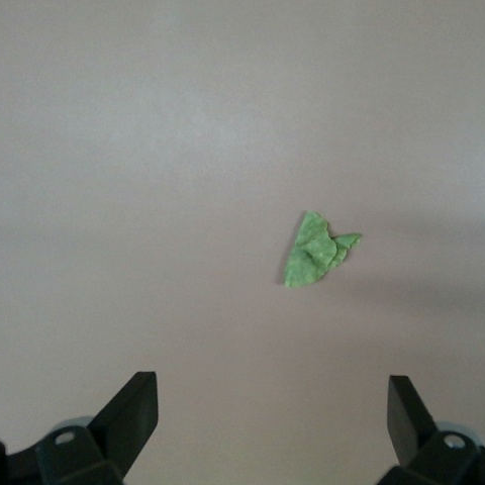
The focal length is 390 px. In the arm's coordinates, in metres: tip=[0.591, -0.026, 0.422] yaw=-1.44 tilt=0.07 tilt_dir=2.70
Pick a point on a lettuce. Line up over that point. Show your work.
Lettuce: at (315, 251)
Going straight down, the gripper lands at: (301, 249)
Gap right in the picture ≈ 0.020 m
Gap up in the picture ≈ -0.003 m
Picture right, in the arm's axes = (cos(yaw), sin(yaw)) = (cos(-1.44), sin(-1.44)) = (0.130, -0.991)
Picture up, in the arm's axes = (-sin(yaw), cos(yaw)) = (0.991, 0.130)
Move = gap right × picture right + gap up × picture up = 0.020 × (0.130, -0.991) + (-0.003) × (0.991, 0.130) = (0.000, -0.020) m
New position = tip + move = (0.591, -0.026) + (0.000, -0.020) = (0.591, -0.046) m
Distance to move = √(0.000² + (-0.020)²) = 0.02000 m
Already lined up (within 0.02 m)? 0.02000 ≥ 0.02, so no
